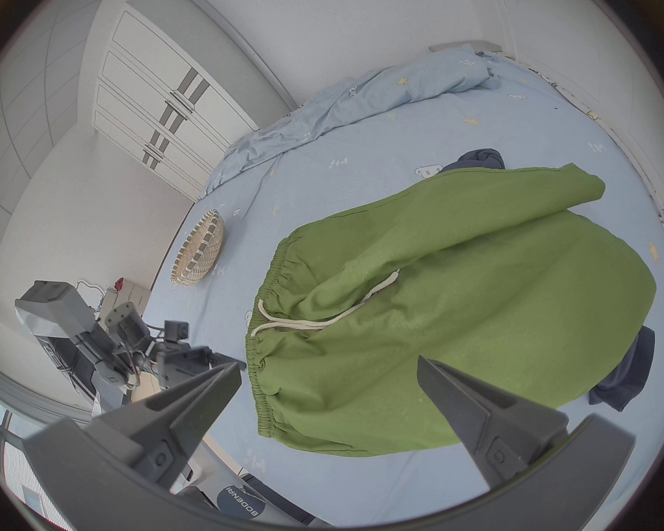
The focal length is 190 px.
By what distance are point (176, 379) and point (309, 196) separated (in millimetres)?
436

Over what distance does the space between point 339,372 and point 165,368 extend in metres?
0.231

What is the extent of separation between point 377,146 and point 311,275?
34.7 centimetres

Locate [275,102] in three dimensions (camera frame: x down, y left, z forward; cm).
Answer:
(-130.9, 44.0, 121.6)

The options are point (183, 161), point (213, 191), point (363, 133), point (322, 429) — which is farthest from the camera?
point (183, 161)

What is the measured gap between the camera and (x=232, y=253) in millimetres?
496

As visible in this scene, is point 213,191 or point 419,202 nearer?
point 419,202

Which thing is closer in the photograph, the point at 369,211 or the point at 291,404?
the point at 291,404

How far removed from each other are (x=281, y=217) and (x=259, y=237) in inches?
3.00

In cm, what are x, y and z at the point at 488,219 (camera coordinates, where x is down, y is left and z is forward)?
(-4.4, -15.0, 15.0)

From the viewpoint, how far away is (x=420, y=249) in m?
0.172

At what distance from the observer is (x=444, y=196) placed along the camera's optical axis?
19.0cm

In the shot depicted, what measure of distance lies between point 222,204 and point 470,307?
91.6 cm

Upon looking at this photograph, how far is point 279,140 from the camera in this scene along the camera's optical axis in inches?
26.48

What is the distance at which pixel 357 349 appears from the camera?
8.37 inches

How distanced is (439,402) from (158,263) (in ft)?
12.205

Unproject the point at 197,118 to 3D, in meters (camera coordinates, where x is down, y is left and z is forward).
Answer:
(-1.103, 0.976, 1.003)

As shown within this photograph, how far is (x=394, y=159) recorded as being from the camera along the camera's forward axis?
0.359 meters

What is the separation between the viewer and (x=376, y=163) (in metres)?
0.379

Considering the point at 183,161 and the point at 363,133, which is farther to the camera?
the point at 183,161

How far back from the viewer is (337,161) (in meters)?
0.454

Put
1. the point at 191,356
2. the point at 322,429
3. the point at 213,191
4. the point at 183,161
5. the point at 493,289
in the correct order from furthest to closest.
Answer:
the point at 183,161
the point at 213,191
the point at 191,356
the point at 322,429
the point at 493,289

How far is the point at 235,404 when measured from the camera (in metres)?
0.268
